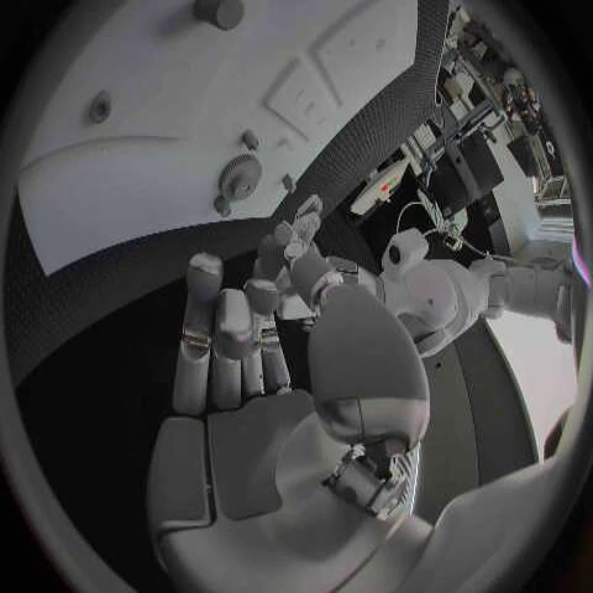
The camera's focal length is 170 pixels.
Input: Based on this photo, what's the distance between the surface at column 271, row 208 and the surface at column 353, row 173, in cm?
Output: roughly 30.5 cm
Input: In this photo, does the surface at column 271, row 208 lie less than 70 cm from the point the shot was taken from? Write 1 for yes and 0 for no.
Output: 1
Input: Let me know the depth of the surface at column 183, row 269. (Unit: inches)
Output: roughly 11.1 in
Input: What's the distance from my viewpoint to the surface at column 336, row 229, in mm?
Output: roughly 1902 mm
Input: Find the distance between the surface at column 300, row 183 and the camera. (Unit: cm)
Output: roughly 32.2 cm
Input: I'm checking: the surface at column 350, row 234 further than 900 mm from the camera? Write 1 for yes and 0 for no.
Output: 1
